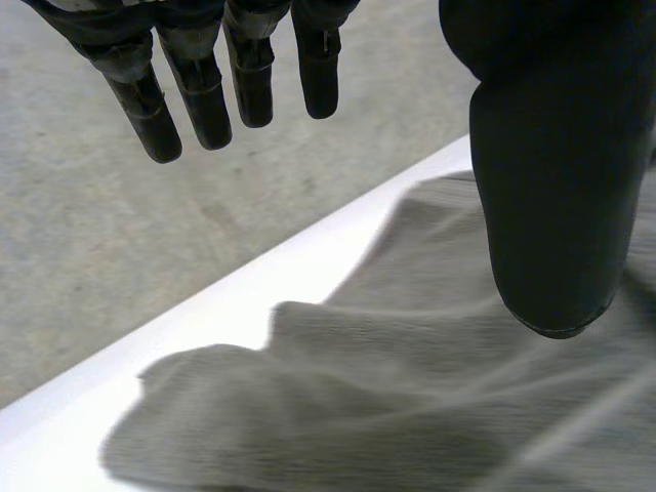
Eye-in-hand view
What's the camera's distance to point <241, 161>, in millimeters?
710 mm
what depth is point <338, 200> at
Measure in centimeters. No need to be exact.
81 cm
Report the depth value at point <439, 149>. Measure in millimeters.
917 mm
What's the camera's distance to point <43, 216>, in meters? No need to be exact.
0.58 m
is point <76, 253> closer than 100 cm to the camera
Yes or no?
yes
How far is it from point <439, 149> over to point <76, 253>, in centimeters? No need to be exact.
74 cm
